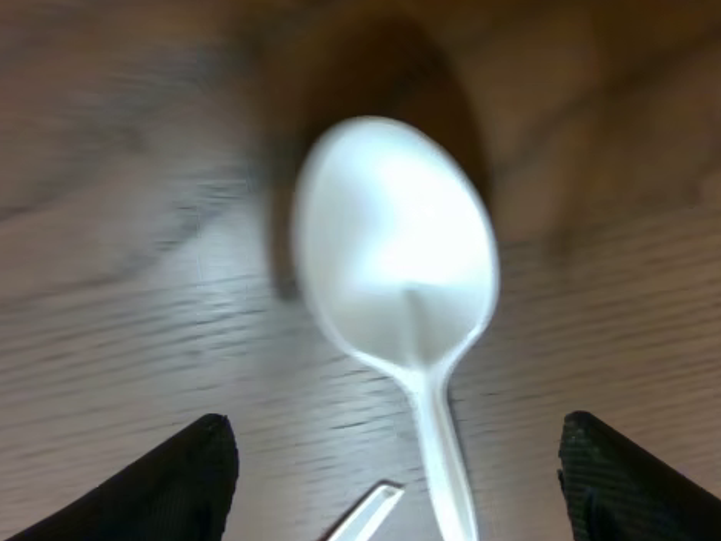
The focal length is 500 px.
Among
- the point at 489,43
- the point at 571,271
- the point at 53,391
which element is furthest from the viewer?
the point at 53,391

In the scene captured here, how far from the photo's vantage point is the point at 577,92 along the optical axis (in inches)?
3.50

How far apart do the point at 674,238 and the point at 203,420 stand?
10.3cm

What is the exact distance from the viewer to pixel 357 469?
14.7 cm

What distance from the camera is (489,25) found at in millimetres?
83

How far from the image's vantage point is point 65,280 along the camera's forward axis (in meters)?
0.11

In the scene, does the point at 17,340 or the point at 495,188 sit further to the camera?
the point at 17,340

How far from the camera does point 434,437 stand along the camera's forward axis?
13.7 centimetres

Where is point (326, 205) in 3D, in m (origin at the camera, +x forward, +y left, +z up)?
(0.097, 0.006, 0.013)

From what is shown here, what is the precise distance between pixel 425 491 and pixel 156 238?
4.23 inches

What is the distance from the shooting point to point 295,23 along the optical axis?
0.08m

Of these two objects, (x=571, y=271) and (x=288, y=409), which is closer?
(x=571, y=271)

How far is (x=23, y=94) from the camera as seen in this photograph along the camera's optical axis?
0.299 ft

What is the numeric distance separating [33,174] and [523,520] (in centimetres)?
16.6

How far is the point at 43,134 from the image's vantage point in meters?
0.10

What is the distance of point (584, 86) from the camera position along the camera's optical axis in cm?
8.8

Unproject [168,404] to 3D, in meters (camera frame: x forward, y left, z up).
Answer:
(0.133, 0.050, -0.035)

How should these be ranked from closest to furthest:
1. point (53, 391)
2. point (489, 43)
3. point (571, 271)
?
point (489, 43)
point (571, 271)
point (53, 391)

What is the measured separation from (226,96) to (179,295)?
0.05m

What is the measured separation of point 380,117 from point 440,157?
13 mm

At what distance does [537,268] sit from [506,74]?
43mm

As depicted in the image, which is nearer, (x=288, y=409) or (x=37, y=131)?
(x=37, y=131)

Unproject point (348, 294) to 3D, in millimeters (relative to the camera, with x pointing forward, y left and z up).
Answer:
(106, 2, -5)
